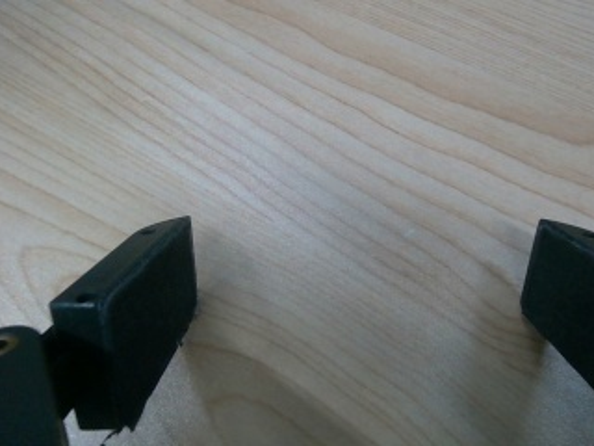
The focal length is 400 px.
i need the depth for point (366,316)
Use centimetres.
9.9 cm
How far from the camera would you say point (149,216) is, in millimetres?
115 mm
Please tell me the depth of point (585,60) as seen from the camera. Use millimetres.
135 mm
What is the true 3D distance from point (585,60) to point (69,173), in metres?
0.174 m
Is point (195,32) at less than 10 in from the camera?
Yep
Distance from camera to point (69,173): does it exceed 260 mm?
Nope
